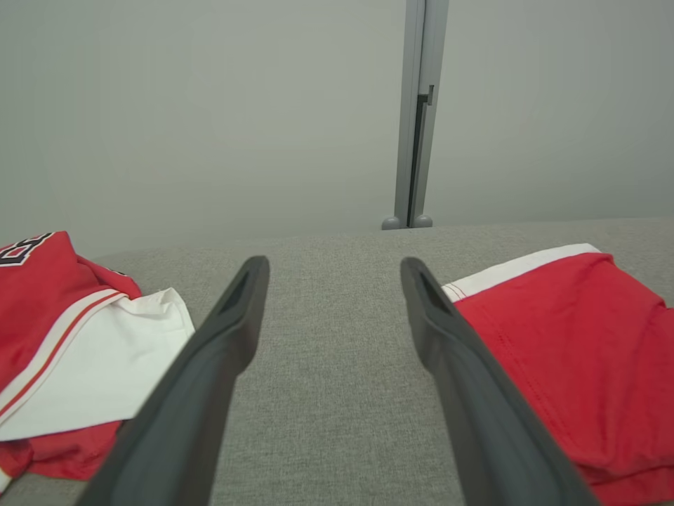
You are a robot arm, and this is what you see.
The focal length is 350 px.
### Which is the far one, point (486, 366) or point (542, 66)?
point (542, 66)

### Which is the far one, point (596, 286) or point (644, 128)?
point (644, 128)

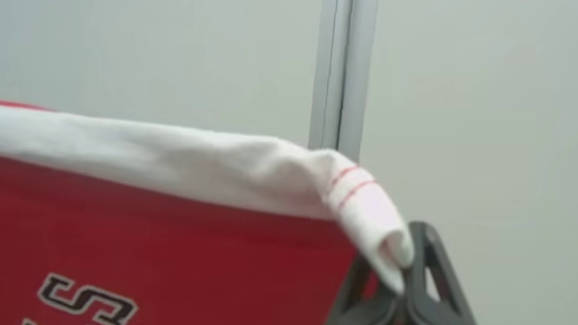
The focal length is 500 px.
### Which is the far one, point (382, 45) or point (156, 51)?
point (156, 51)

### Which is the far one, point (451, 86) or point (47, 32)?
point (47, 32)

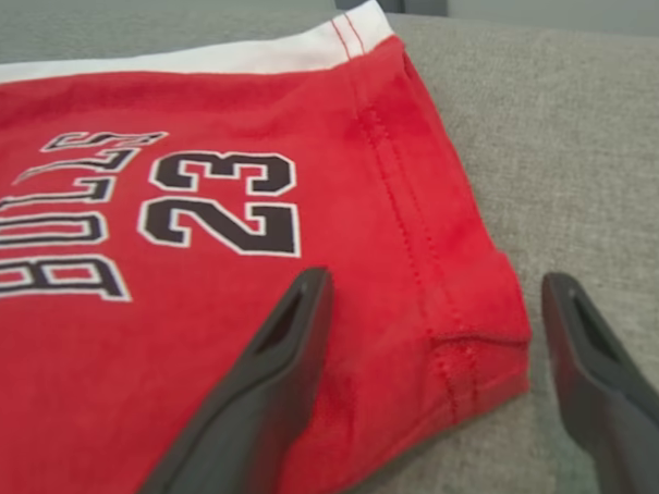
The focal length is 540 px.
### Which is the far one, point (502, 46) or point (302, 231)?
point (502, 46)

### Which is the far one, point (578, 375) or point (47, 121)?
point (47, 121)

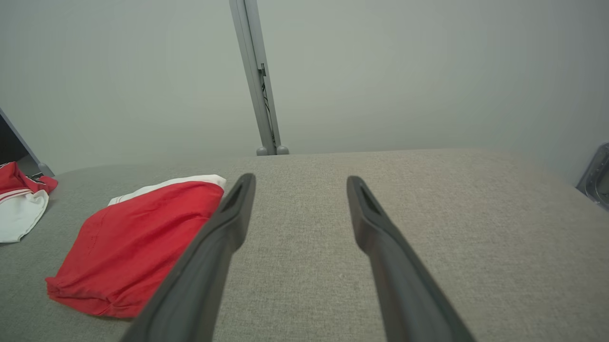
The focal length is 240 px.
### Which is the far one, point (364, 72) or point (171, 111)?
point (171, 111)

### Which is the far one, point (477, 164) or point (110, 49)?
point (110, 49)

